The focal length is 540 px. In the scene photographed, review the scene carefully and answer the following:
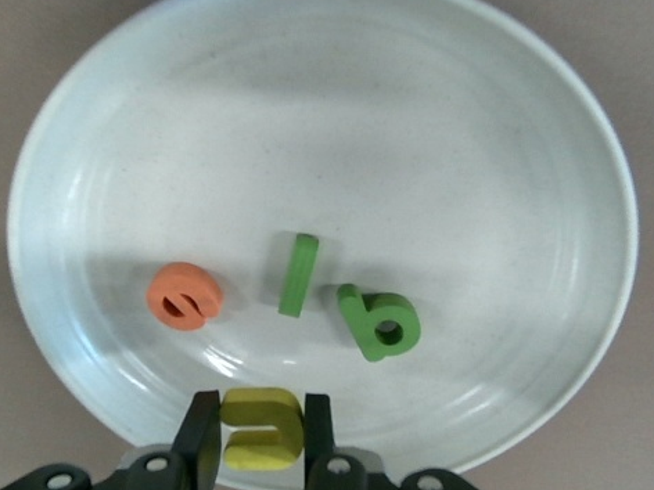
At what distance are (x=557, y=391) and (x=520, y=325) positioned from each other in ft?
0.085

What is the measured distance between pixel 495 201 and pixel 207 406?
0.112 metres

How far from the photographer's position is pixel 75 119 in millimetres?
149

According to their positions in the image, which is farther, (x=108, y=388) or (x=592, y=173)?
(x=108, y=388)

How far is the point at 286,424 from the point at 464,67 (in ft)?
0.372

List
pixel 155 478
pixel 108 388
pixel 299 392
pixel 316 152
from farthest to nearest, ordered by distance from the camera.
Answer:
pixel 299 392 → pixel 108 388 → pixel 316 152 → pixel 155 478

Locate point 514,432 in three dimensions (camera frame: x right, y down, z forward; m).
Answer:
(0.070, 0.071, 0.207)

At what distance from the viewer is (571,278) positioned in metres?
0.186

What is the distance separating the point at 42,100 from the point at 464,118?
0.438 feet

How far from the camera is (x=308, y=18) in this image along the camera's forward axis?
0.479 ft

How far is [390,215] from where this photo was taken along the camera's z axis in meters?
0.184

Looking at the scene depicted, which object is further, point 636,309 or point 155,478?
point 636,309

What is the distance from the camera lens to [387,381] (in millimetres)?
219

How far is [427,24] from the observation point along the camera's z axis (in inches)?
5.65

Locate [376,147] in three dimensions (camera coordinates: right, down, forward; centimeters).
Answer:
(1.6, -3.1, 17.2)

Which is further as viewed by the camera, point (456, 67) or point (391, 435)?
point (391, 435)

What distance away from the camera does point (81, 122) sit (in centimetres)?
15.2

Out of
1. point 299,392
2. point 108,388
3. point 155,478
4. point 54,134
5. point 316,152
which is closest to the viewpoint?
point 155,478

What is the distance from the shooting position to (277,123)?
0.167 meters

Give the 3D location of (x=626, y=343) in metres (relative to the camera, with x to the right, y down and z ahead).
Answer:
(0.118, 0.039, 0.216)

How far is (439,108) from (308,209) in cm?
5.4

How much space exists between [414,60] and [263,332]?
114mm

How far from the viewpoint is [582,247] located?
179 mm
